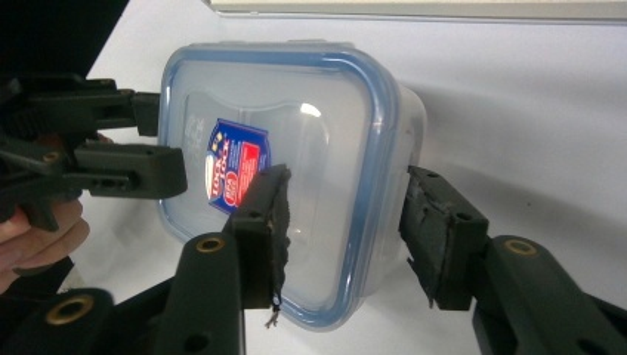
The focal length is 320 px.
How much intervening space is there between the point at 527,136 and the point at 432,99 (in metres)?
0.044

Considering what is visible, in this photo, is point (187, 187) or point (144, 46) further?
point (144, 46)

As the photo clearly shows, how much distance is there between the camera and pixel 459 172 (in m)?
0.138

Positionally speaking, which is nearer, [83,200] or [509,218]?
[509,218]

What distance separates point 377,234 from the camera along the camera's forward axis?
0.085m

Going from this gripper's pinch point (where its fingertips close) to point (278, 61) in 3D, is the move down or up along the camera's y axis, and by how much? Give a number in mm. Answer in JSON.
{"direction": "up", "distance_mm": 42}

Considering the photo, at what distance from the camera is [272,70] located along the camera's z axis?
10.0 centimetres

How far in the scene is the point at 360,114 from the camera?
82mm

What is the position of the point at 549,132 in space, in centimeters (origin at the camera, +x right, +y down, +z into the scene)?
(9.2, -1.7, 12.5)

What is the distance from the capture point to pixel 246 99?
10.8 centimetres

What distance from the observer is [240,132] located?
107 millimetres

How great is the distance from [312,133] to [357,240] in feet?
0.103

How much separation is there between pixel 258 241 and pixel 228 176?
4.9 cm

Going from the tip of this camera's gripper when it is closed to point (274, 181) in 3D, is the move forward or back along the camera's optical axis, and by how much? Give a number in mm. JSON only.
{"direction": "back", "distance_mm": 26}

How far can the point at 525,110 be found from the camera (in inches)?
5.16

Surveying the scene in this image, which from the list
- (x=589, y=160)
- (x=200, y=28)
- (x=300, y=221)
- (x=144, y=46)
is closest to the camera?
(x=300, y=221)

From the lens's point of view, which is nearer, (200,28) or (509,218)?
(509,218)

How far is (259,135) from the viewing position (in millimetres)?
101

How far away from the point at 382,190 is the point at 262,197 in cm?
3.0

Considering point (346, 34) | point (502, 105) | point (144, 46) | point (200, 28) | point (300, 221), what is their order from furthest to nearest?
point (144, 46) → point (200, 28) → point (346, 34) → point (502, 105) → point (300, 221)

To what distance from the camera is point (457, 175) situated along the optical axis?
13.8 centimetres

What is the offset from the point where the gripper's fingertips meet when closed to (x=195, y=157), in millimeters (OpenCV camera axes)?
(-56, -14, 16)

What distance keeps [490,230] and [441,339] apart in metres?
0.046

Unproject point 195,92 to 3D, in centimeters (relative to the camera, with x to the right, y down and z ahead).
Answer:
(-4.8, -3.5, 13.2)

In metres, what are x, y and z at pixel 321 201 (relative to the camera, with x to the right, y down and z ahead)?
(0.002, 0.007, 0.088)

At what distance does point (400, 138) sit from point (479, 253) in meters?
0.033

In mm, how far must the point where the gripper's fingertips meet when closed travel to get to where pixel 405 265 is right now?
51
